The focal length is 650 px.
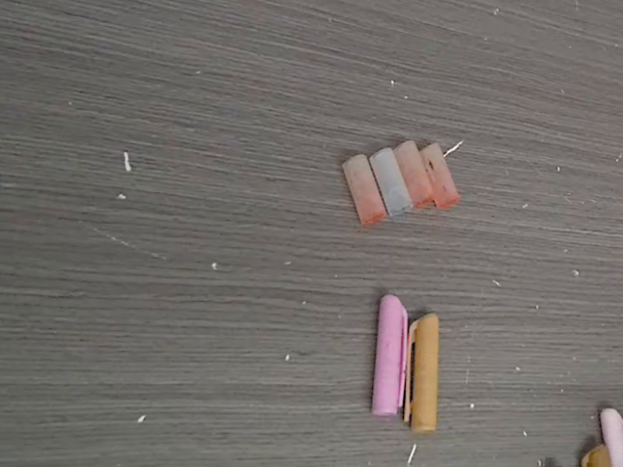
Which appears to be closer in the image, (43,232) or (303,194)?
(43,232)

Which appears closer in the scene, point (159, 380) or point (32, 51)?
point (159, 380)

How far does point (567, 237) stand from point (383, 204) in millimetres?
133

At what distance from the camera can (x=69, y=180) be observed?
0.362 m

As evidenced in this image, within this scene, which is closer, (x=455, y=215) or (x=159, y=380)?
(x=159, y=380)

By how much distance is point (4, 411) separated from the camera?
32.8cm

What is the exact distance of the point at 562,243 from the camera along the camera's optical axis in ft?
1.352

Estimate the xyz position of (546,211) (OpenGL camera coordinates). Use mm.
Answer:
(159, 13, -418)

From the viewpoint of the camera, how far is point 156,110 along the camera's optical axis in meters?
0.383

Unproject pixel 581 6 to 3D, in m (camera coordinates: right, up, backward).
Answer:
(0.221, 0.175, -0.487)

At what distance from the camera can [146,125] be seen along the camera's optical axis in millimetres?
379

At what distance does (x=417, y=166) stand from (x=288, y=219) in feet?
0.270

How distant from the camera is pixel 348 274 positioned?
1.236ft

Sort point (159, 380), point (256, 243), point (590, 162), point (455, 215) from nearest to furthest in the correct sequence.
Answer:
1. point (159, 380)
2. point (256, 243)
3. point (455, 215)
4. point (590, 162)

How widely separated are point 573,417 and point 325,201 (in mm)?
192

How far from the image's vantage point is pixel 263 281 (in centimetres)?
36.6

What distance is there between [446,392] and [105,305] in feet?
0.587

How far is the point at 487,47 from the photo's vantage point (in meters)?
0.450

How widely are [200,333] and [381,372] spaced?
0.303 ft

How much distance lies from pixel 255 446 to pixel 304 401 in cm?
3.0

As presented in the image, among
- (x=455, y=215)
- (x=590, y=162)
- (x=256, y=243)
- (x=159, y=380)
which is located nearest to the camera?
(x=159, y=380)

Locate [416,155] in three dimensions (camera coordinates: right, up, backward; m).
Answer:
(0.066, 0.045, -0.395)

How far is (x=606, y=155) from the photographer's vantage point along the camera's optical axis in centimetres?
44.5
